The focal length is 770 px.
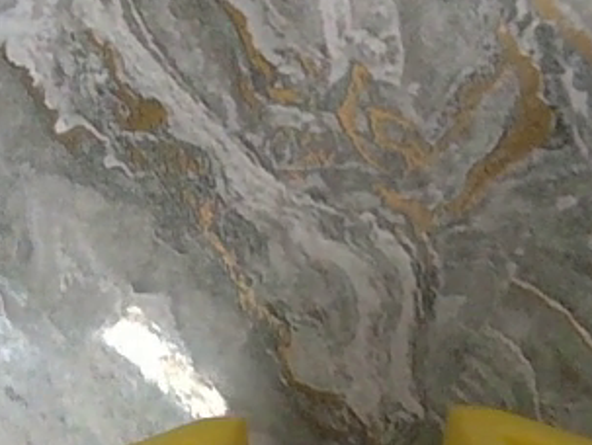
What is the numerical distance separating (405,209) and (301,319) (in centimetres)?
2.0

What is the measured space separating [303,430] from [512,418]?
2.8cm

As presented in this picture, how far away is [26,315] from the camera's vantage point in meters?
0.11

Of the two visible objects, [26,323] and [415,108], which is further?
[26,323]

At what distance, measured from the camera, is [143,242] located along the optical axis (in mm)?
105

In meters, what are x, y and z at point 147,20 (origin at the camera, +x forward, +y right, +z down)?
(0.101, -0.020, -0.027)

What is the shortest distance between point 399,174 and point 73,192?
1.80 inches

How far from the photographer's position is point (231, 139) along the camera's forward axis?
99 millimetres

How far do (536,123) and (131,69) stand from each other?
0.174ft

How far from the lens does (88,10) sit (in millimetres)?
103

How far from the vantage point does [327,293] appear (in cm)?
9.8

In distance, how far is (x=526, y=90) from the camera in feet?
0.29

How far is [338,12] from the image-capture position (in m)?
0.09

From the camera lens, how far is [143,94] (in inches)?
4.03

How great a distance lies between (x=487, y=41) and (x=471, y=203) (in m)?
0.02

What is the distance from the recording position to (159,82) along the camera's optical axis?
0.10 m

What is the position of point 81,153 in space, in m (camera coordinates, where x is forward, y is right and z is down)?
(0.106, -0.029, -0.010)

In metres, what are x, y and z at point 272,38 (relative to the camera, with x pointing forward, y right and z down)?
(0.096, -0.003, -0.023)

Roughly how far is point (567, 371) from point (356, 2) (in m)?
0.05

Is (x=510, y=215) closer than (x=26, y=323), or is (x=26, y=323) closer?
(x=510, y=215)
